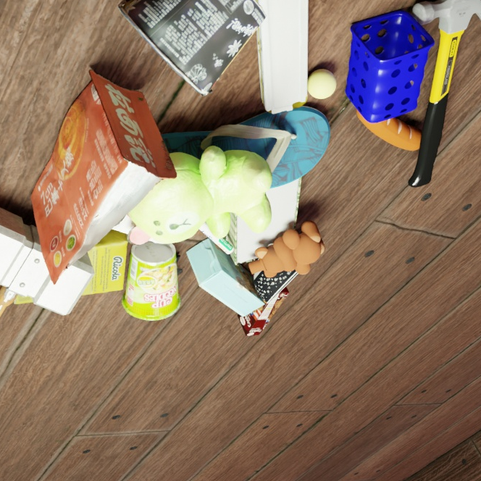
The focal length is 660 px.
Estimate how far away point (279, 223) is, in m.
1.052
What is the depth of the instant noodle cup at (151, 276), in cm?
107.6
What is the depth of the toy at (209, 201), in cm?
87.1
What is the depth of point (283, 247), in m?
1.072
